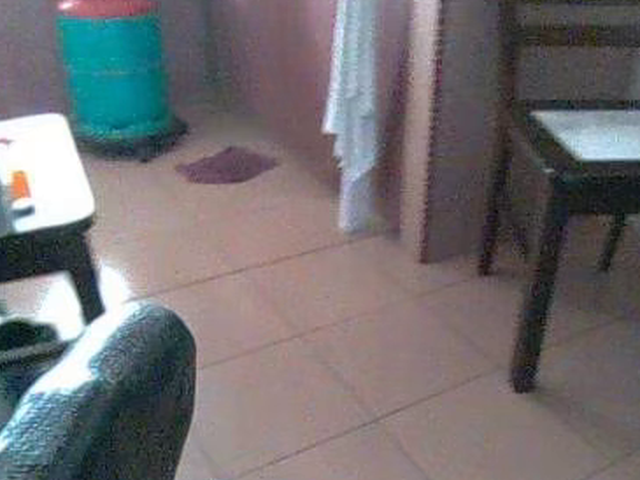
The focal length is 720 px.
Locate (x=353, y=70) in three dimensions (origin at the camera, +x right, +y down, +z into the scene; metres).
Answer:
(0.072, -0.348, 1.526)

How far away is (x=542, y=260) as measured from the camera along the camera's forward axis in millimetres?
1098

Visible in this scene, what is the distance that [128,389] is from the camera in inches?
3.01

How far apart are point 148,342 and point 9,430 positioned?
0.057 ft

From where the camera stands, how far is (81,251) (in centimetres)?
91.5

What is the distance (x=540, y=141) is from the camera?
3.830 feet

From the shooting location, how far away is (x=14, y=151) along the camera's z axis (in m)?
1.052

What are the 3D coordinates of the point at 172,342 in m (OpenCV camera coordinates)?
(-0.017, 0.012, 0.084)

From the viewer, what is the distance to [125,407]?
76 mm

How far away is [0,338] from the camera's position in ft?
3.676

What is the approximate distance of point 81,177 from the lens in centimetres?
99.2

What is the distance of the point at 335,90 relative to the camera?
5.151 feet

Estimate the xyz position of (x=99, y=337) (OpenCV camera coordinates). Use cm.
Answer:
(-2.5, 1.1, 8.3)
